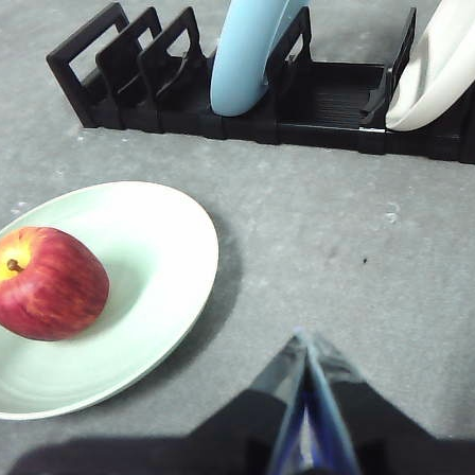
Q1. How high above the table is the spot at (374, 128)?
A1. 0.022 m

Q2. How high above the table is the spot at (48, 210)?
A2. 0.025 m

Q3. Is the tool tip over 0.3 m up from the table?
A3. No

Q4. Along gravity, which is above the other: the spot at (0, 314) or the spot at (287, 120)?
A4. The spot at (0, 314)

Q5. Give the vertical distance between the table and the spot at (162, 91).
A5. 0.027 m

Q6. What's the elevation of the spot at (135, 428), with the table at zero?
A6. 0.000 m

